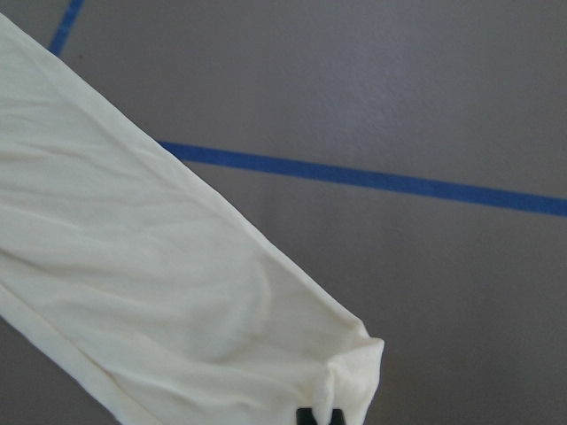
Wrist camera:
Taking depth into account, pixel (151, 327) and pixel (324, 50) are two hundred four millimetres apart.
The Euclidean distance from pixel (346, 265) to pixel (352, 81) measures one hundred twenty-one millimetres.
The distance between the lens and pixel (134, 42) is two hundred ninety millimetres.
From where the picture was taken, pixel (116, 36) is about two hundred ninety-three millimetres away.
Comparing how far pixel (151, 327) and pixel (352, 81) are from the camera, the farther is pixel (352, 81).
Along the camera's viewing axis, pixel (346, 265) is two hundred twenty-six millimetres out.
